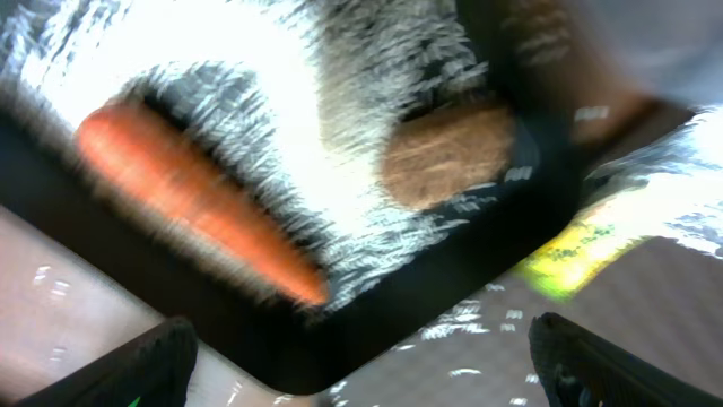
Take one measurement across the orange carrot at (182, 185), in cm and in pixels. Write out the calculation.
Real size ~ 14.0 cm
Endpoints: (89, 115), (326, 294)
Apparent size = sqrt((326 - 89)**2 + (294 - 115)**2) = 297 px
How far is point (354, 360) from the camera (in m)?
0.197
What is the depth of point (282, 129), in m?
0.171
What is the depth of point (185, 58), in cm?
15.5
